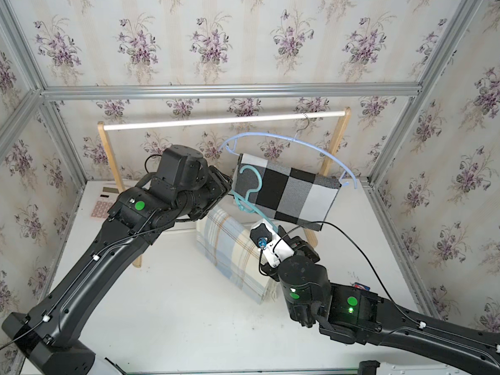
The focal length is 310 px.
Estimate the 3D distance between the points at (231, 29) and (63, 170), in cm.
76.0
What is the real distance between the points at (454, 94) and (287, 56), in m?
0.482
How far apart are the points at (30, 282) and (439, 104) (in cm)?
136.0
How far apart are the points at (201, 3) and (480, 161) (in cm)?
84.3
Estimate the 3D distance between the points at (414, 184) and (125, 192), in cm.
100.4
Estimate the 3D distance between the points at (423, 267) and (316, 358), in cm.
48.7
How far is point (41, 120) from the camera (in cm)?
100.1
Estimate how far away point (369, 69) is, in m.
0.946
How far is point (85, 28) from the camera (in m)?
0.851
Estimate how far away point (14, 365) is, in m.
0.843
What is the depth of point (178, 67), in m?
0.938
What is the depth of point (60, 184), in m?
1.130
